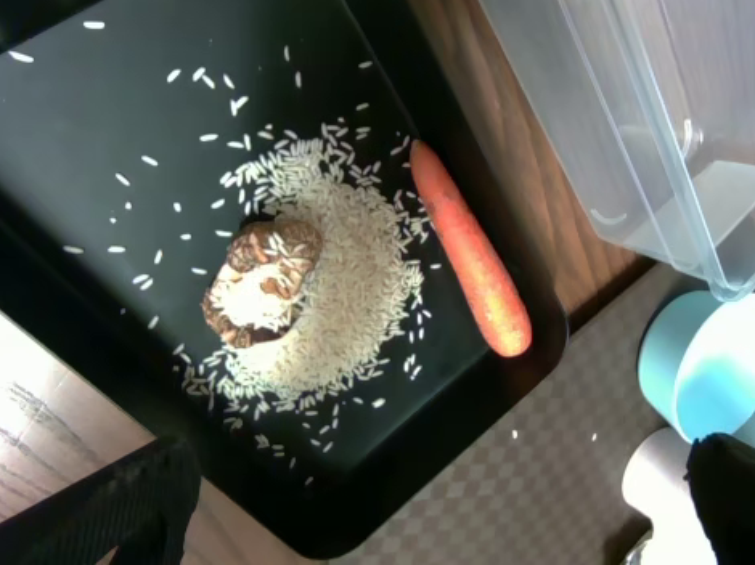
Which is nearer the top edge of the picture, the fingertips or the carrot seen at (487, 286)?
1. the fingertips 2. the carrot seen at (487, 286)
2. the carrot seen at (487, 286)
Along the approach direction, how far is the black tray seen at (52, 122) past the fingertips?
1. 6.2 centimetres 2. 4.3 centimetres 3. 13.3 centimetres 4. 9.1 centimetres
3. 13.3 centimetres
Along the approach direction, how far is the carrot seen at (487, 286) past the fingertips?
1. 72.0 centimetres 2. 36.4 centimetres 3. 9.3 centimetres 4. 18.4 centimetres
4. 18.4 centimetres
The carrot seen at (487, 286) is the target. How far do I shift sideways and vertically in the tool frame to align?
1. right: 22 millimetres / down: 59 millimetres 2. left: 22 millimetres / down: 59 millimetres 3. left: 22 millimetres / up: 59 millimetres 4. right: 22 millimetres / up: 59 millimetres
1. right: 22 millimetres / down: 59 millimetres
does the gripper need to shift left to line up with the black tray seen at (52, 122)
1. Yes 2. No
1. Yes
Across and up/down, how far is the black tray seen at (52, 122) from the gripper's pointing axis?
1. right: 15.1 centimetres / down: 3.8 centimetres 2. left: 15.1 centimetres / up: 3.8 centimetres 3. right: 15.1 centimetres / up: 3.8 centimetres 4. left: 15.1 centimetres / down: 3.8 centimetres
2. left: 15.1 centimetres / up: 3.8 centimetres
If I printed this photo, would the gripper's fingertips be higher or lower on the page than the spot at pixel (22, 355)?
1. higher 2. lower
2. lower
